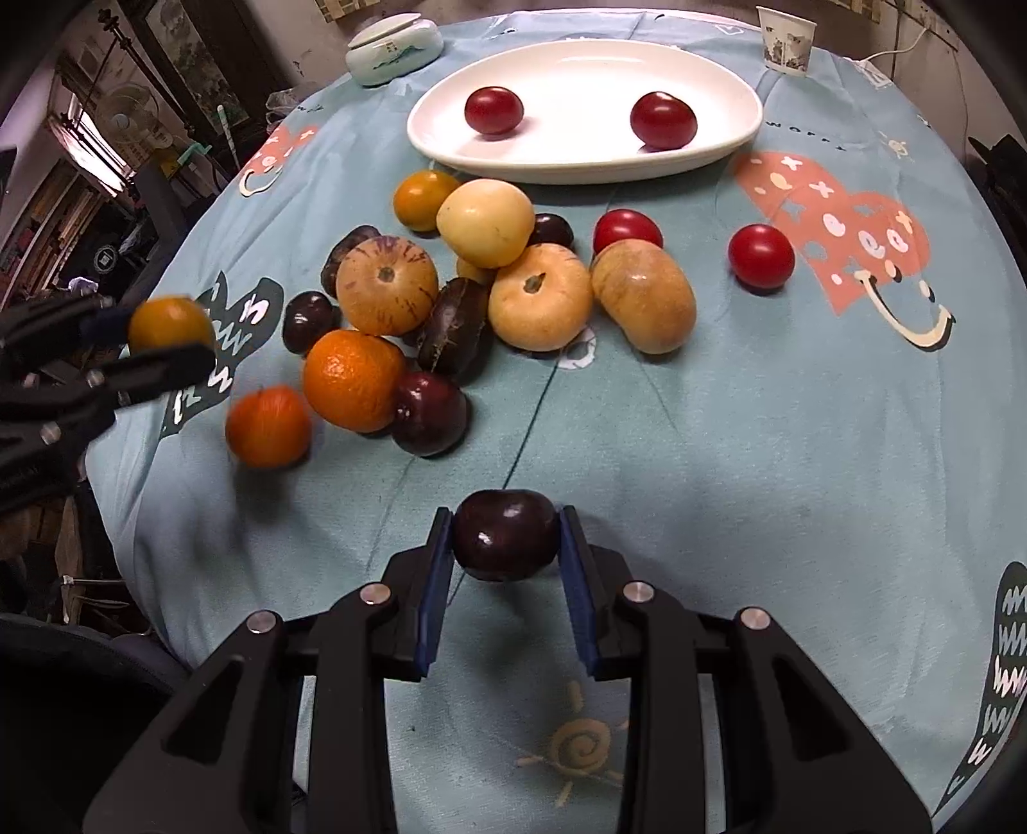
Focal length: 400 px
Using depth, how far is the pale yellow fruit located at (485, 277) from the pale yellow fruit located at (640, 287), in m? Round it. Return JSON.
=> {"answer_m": 0.07}
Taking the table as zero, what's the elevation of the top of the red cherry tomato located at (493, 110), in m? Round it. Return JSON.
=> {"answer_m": 0.04}
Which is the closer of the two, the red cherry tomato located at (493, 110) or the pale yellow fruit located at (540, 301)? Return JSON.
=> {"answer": "pale yellow fruit"}
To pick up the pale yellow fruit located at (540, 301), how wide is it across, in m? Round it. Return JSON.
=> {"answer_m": 0.04}
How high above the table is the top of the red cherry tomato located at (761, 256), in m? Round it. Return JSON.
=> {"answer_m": 0.03}
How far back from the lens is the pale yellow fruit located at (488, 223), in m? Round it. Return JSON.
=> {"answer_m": 0.13}
